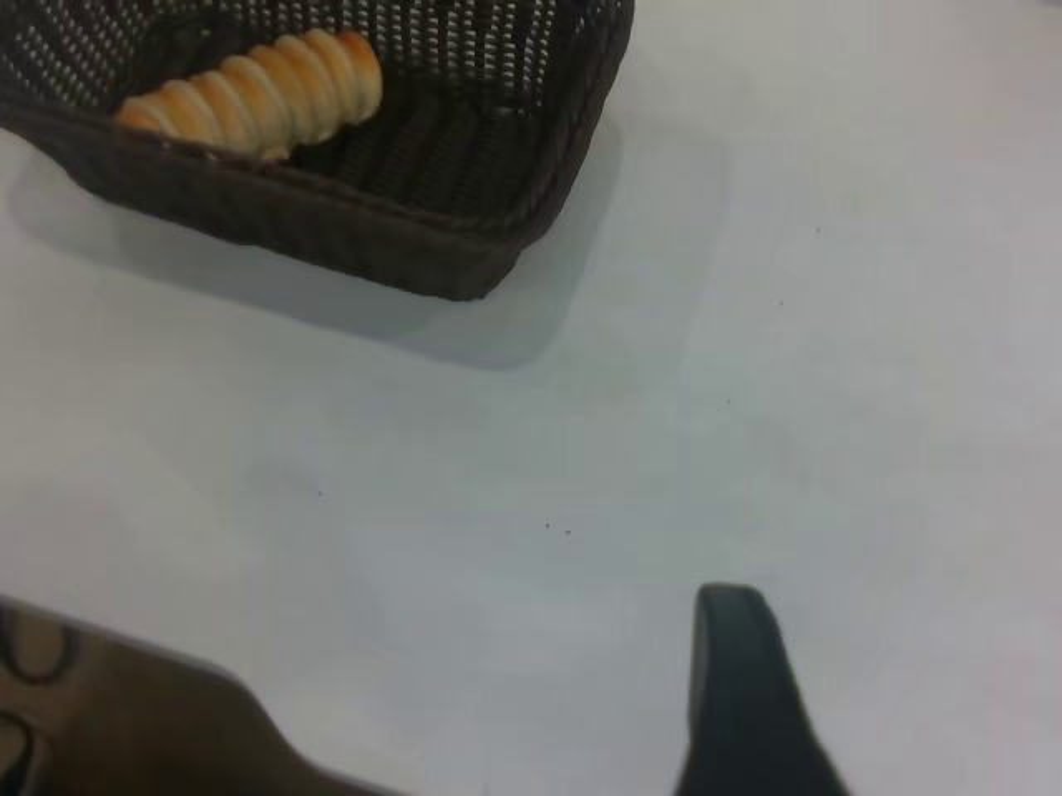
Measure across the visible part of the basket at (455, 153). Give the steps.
True size ≈ 25.3 cm
Edges: (42, 150), (586, 150)
Apparent size = 586 − 42 = 544 px
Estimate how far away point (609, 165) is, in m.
0.578
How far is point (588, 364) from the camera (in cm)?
50.9
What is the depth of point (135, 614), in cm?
43.6
